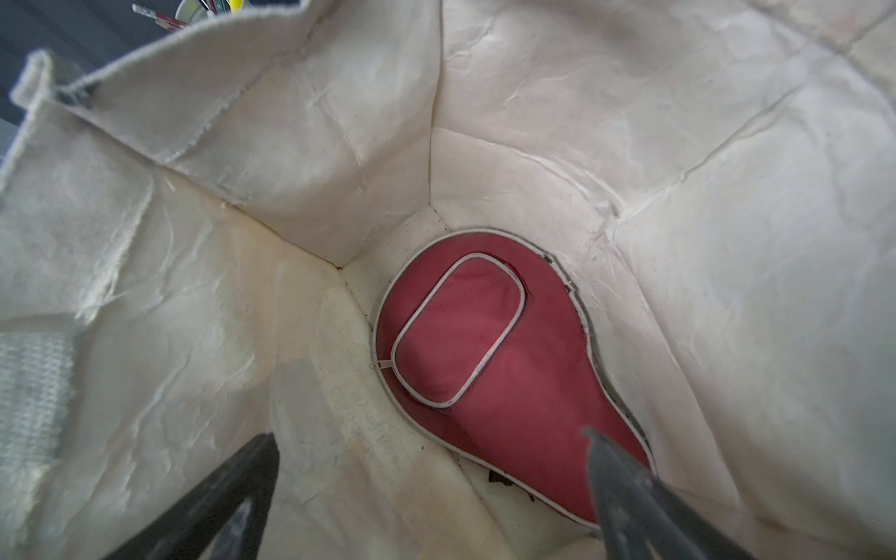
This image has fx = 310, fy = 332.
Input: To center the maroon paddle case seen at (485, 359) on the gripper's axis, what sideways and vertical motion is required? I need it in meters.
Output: Right 0.045m and down 0.109m
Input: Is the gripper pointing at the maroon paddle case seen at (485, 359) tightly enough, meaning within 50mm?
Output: No
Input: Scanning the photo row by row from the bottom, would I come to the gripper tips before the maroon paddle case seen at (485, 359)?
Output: Yes
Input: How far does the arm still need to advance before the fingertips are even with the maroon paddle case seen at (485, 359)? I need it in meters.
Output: 0.169m
